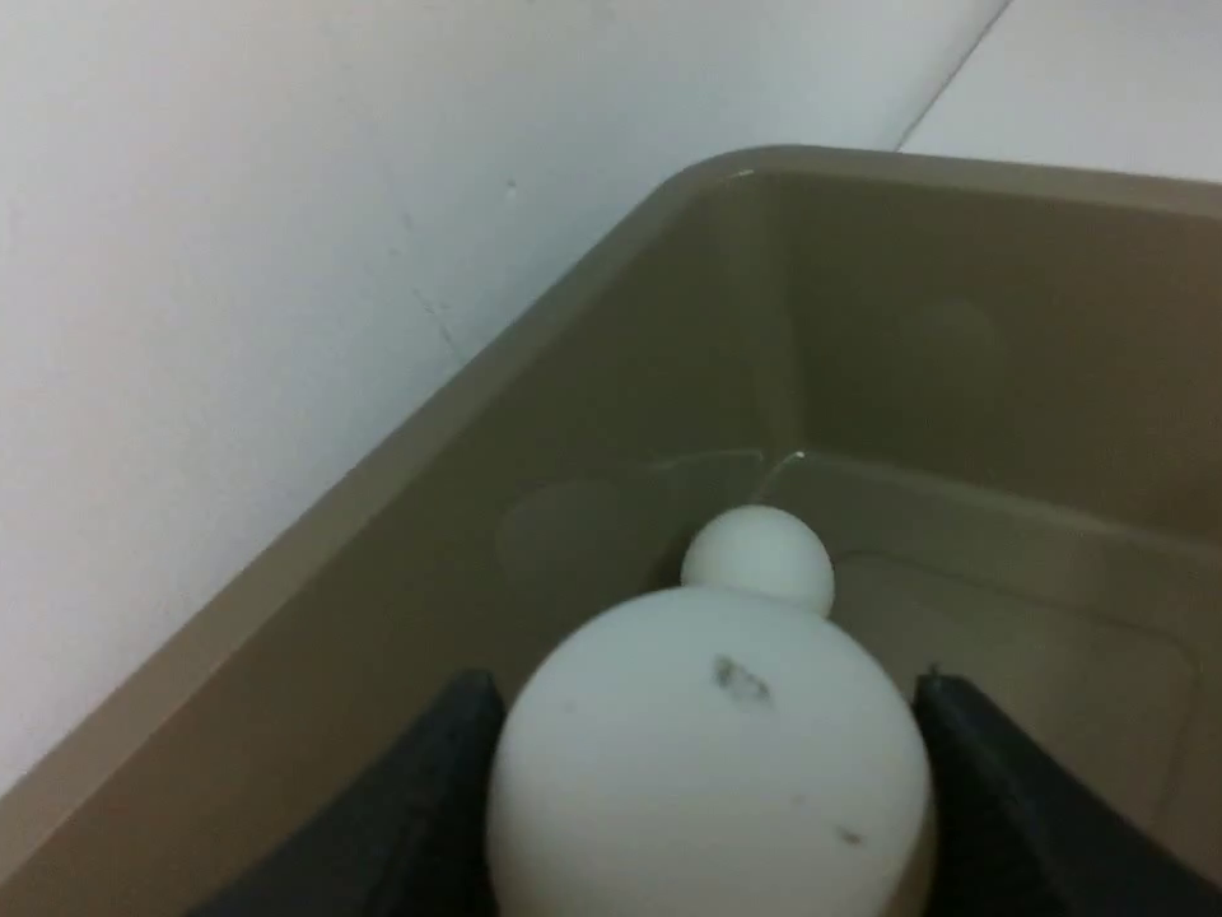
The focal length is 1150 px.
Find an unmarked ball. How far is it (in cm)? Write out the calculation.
Location: (709, 768)
Endpoints: (497, 752), (924, 752)
Span in pixels = 924 − 497 = 427 px
Actual span ≈ 3.8 cm
Distance from the camera = focal length × actual span ÷ span in pixels = 1150 × 3.8 ÷ 427 = 10.2 cm
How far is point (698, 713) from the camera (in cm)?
9.9
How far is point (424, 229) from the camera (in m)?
0.244
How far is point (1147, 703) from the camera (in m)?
0.291
